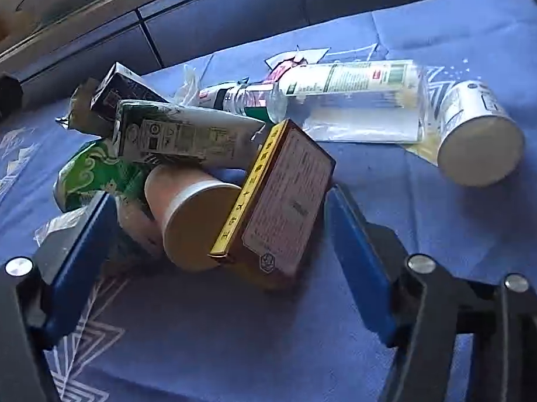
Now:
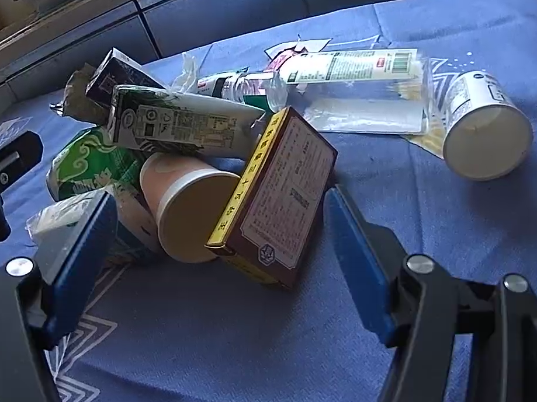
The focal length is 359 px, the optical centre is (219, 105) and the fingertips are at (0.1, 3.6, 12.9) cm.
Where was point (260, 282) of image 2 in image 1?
[261, 288]
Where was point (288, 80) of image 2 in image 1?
[287, 92]
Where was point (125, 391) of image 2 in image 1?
[132, 394]
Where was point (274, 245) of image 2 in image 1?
[275, 253]
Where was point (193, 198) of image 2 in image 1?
[196, 209]
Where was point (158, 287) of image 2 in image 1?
[163, 294]
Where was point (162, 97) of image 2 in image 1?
[164, 111]
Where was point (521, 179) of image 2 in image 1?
[514, 185]
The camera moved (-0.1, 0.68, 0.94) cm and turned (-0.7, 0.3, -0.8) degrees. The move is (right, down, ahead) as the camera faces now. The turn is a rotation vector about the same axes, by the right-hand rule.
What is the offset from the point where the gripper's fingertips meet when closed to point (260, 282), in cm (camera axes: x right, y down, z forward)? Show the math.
Match in image 1: (261, 288)
Lens distortion: too large to triangulate
Depth by eye ≈ 21.0 cm
Right of the camera ≈ 2.6 cm
Down from the camera ≈ 11.4 cm
From the fingertips = (right, down, depth) − fingertips = (2.6, 11.4, 21.0) − (0.1, 3.6, 12.9) = (2.5, 7.8, 8.1) cm
Between the fingers? no
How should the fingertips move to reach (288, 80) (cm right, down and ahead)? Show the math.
Match in image 1: (287, 92)
Lens distortion: small
Corrected for the turn = (287, 92) rotated by (0.7, -0.3, 0.8) degrees = (285, 89)
Shift in y = 89 − 80 = 9 px, too small to triangulate
Depth by eye ≈ 30.0 cm
Right of the camera = (x − centre x) × depth ÷ focal length = (288 − 219) × 30.0 ÷ 359 = 5.8 cm
Down from the camera = (y − centre y) × depth ÷ focal length = (80 − 105) × 30.0 ÷ 359 = -2.1 cm
From the fingertips = (right, down, depth) − fingertips = (5.8, -2.1, 30.0) − (0.1, 3.6, 12.9) = (5.7, -5.7, 17.1) cm
Between the fingers? no
